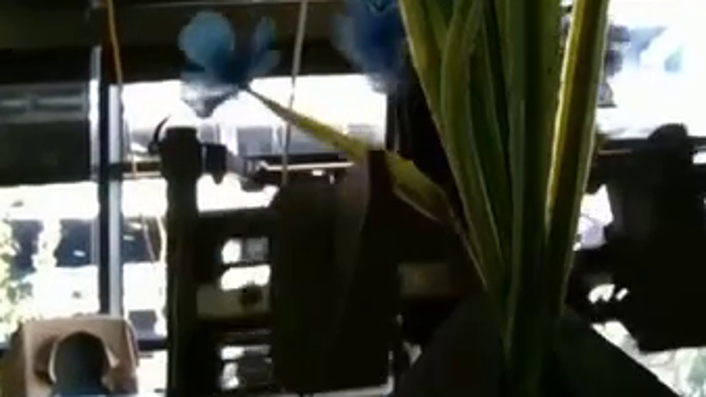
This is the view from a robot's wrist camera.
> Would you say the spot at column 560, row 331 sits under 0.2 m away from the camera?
yes
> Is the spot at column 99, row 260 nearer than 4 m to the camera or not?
yes
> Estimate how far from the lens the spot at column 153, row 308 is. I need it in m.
about 3.28 m
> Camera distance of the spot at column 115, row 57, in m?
about 3.31 m
